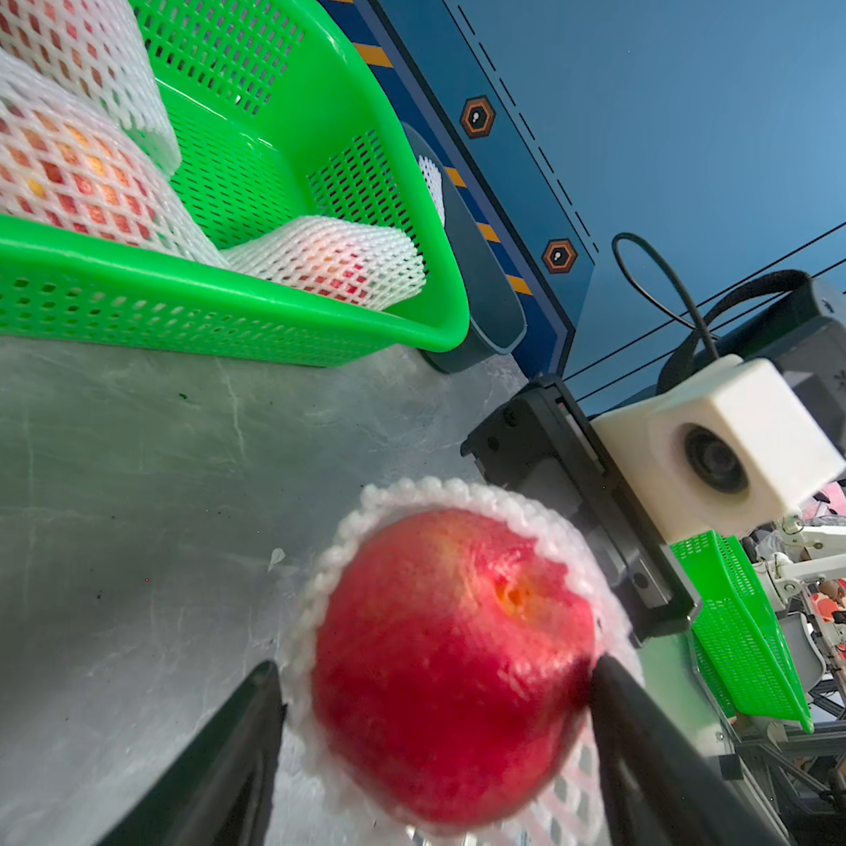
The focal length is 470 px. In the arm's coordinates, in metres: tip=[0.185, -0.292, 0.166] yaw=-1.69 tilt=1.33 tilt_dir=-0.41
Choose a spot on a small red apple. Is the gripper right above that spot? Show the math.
Small red apple: pixel (451, 658)
Spot straight below the gripper: (440, 683)
Gap right in the picture ≈ -0.013 m, ignoring height (the point only appears right of the landing spot because of the viewpoint)
Gap up in the picture ≈ -0.002 m
Picture right, in the arm's axes = (cos(yaw), sin(yaw)) = (cos(-1.69), sin(-1.69)) = (-0.119, -0.993)
Picture up, in the arm's axes = (-sin(yaw), cos(yaw)) = (0.993, -0.119)
Move = gap right * picture right + gap up * picture up = -0.013 * (-0.119, -0.993) + (-0.002) * (0.993, -0.119) = (0.000, 0.013) m
Goal = tip + move = (0.185, -0.292) + (0.000, 0.013) = (0.185, -0.279) m
Length of the move = sqrt(0.000^2 + 0.013^2) = 0.013 m
Lined up (within 0.02 m)? 0.013 < 0.02, so yes
